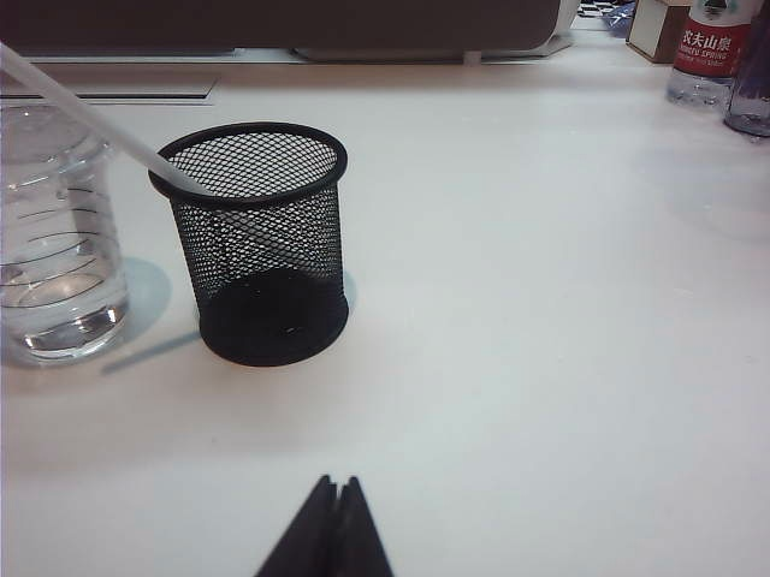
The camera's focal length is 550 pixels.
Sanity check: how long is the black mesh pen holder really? 127 mm
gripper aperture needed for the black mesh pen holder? 76 mm
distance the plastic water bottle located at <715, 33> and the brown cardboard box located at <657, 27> 200 mm
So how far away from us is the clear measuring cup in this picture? 263 mm
